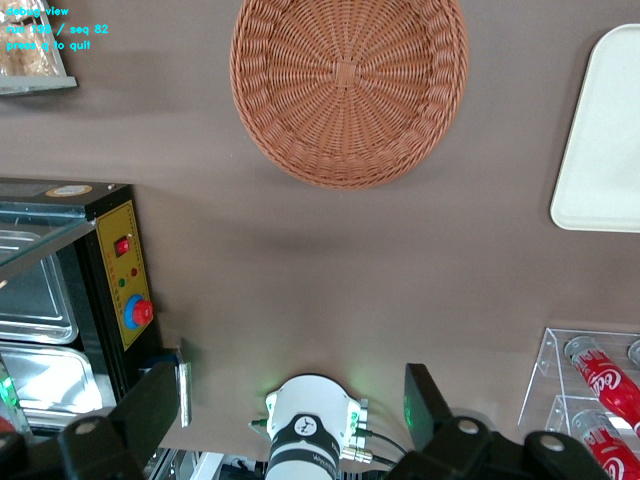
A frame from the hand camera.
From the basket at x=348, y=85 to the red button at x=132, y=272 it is 18 inches.
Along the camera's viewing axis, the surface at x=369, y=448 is 32 inches out.
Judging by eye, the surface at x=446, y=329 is 27 inches from the camera.
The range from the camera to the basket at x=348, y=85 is 21 inches.
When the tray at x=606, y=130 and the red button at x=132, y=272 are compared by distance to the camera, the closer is the tray.
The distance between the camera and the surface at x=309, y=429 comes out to 25 inches.
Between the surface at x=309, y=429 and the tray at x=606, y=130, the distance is 24 inches.
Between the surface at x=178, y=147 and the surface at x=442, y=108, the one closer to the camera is the surface at x=442, y=108.
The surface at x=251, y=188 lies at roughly 24 inches from the camera.
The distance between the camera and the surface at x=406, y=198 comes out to 23 inches.
